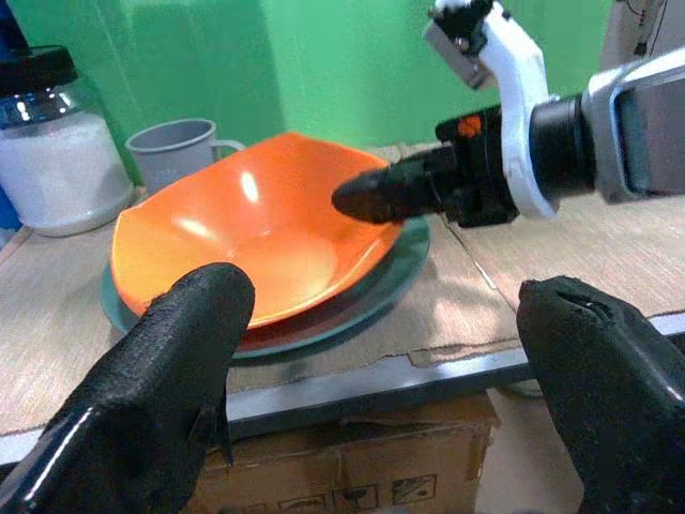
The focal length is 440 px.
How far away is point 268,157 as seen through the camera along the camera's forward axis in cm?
36.1

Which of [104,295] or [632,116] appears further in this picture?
[104,295]

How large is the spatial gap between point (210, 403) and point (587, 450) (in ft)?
0.212

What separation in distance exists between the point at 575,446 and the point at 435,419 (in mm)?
386

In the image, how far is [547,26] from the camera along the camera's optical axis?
47.4cm

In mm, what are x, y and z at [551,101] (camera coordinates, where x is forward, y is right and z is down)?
(190, 90, -69)

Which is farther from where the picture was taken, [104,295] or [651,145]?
[104,295]

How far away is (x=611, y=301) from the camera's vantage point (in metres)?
0.078

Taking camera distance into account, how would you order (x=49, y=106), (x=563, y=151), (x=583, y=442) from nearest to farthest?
1. (x=583, y=442)
2. (x=563, y=151)
3. (x=49, y=106)

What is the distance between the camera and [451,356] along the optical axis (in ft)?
0.840

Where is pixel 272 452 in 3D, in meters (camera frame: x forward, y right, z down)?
(0.432, -0.073, 0.192)

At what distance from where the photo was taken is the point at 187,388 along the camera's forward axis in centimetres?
6.8

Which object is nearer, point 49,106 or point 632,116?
point 632,116

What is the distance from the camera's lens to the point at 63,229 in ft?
1.375

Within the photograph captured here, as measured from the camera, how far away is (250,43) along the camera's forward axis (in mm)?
448

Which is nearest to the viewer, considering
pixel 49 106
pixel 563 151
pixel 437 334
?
pixel 563 151

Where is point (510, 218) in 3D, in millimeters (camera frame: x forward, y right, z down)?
(215, 81, -19)

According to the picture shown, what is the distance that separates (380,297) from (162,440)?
0.210m

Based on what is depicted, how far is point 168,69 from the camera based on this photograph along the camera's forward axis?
1.470 feet

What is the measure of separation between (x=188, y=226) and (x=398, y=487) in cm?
37.0

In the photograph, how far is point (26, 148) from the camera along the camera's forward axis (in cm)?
38.1

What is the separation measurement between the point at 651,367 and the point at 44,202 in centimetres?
47.9

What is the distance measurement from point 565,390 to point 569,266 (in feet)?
0.872
